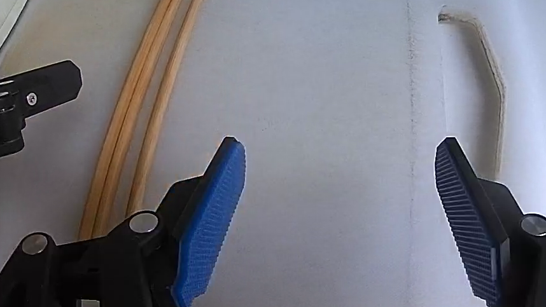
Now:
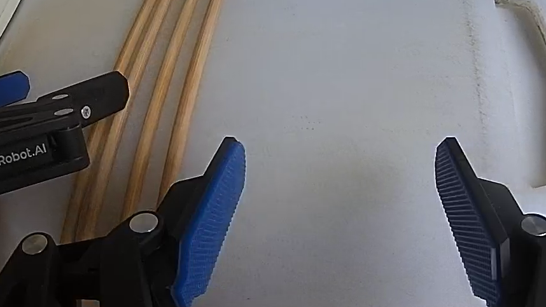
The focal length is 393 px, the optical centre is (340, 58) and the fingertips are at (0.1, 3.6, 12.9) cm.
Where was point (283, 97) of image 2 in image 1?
[245, 103]
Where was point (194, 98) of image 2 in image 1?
[166, 101]
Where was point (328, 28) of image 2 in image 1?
[288, 42]
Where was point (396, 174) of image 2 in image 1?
[351, 178]
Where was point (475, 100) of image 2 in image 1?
[408, 109]
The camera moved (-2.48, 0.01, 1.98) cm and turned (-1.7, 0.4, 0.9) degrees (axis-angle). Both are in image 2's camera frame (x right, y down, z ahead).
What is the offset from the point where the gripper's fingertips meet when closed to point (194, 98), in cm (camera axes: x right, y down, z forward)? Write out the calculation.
Same point in image 1: (166, 101)
Lens distortion: too large to triangulate
Depth ≈ 17.3 cm
Right of the camera ≈ -6.8 cm
Down from the camera ≈ 1.9 cm
Offset = (right, down, depth) - fingertips = (-6.8, 1.9, 17.3) - (0.1, 3.6, 12.9) = (-6.9, -1.7, 4.4) cm
Between the fingers? no
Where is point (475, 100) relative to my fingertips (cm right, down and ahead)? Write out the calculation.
Same point in image 1: (408, 109)
Lens distortion: small
With the camera's turn undone = (408, 109) rotated by (1.7, -0.4, -0.9) degrees = (406, 96)
Disparity in x = 406 - 475 = -69 px
Pixels from centre = 406 - 340 = 66 px
Depth = (focal length * move right - pixels from centre * move ahead) / disparity = (393 * (-2.48) - 66 * 1.98) / (-69) = (-974.64 - 130.68) / (-69) = -1105.32 / (-69) = 16.0 cm
Right of the camera ≈ 5.8 cm
Down from the camera ≈ 1.8 cm
Offset = (right, down, depth) - fingertips = (5.8, 1.8, 16.0) - (0.1, 3.6, 12.9) = (5.7, -1.8, 3.1) cm
Between the fingers? no
